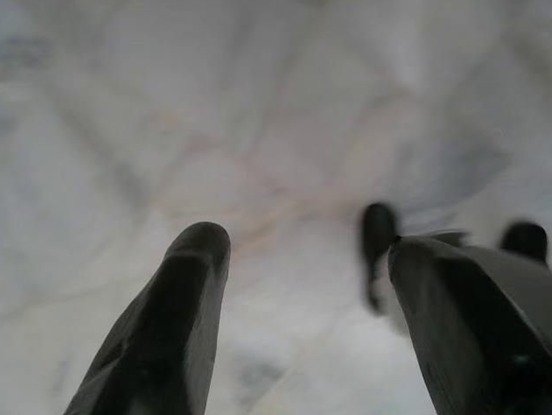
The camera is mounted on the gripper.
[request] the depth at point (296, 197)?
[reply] I'd say 0.614 m.
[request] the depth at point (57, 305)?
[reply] I'd say 0.809 m.
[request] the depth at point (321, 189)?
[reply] I'd say 0.610 m.
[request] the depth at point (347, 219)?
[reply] I'd say 0.609 m.
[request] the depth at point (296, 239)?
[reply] I'd say 0.617 m.
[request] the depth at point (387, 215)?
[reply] I'd say 0.602 m.
